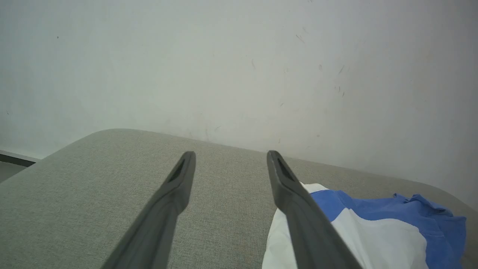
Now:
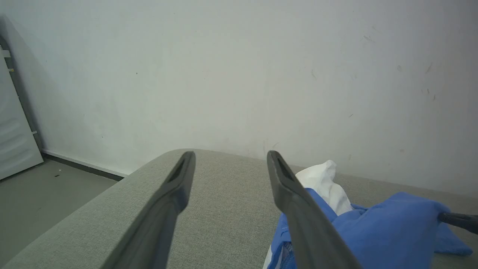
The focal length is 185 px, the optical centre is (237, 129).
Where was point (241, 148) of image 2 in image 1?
[183, 130]
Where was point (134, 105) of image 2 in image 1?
[53, 76]
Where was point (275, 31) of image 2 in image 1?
[221, 16]
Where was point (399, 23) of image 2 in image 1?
[325, 30]
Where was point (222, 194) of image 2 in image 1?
[162, 171]
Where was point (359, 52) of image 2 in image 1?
[292, 50]
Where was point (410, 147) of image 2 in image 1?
[323, 133]
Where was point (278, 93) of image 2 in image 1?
[222, 78]
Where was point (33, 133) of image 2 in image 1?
out of view
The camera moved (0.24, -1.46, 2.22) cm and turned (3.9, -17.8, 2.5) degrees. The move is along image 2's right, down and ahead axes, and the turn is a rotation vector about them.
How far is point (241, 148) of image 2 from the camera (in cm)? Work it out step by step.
Match in image 1: (183, 130)
Lens distortion: small
With the camera's turn undone = (183, 130) rotated by (-3.9, 17.8, -2.5) degrees = (242, 143)
Disparity in y = 143 - 148 = -5 px, too small to triangulate
Estimated depth ≈ 66.8 cm
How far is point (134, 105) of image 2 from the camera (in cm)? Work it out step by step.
Match in image 1: (53, 76)
Lens distortion: too large to triangulate
Estimated depth ≈ 77.4 cm
